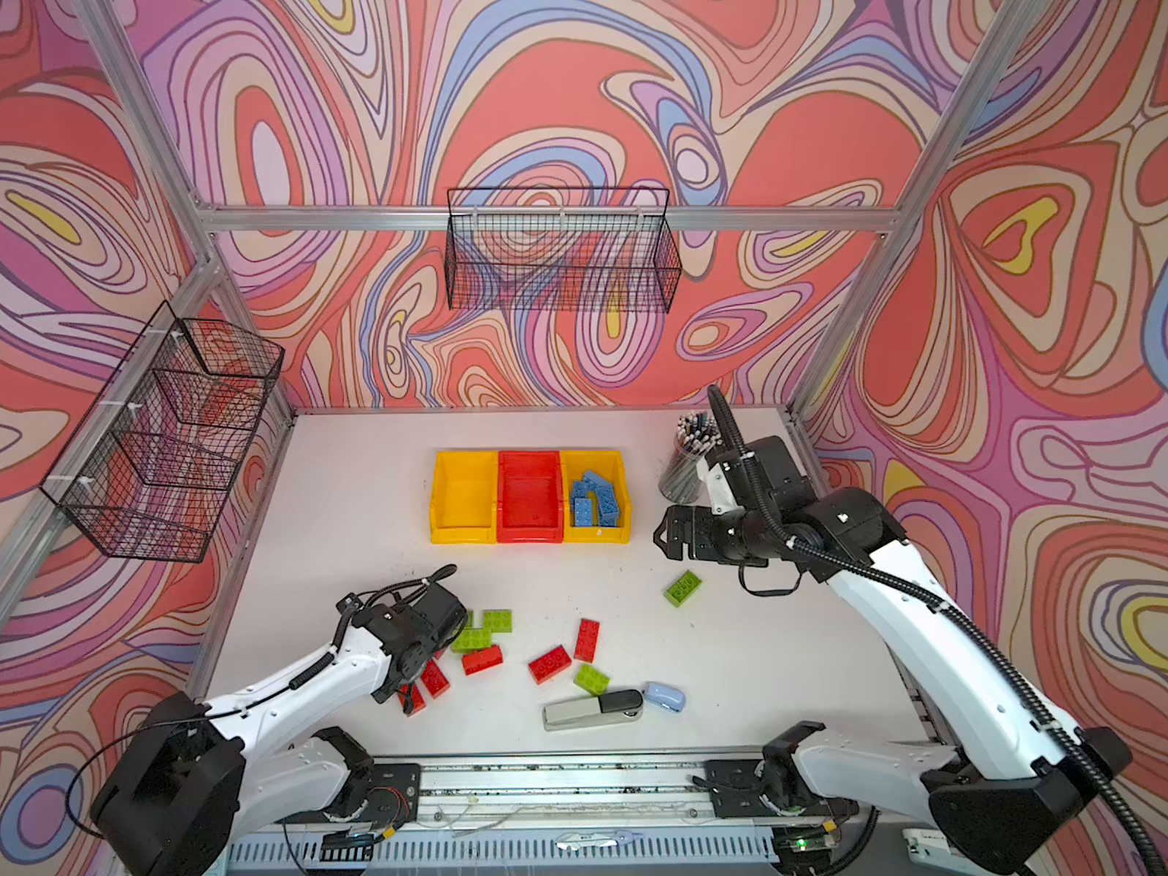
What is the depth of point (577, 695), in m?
0.84
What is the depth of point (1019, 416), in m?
0.72
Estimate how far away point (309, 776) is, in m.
0.58
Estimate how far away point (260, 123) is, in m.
0.83
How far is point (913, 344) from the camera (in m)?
0.90
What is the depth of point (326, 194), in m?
0.92
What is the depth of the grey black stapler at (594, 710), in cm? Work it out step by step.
Edges: (543, 720), (645, 700)
Real size ≈ 15.4 cm
Size in the image = √((645 - 543)² + (720 - 700)²) = 104 px
Focal length ≈ 530 px
Depth = focal length · real size / size in the image = 530 · 15.4 / 104 = 78.5 cm
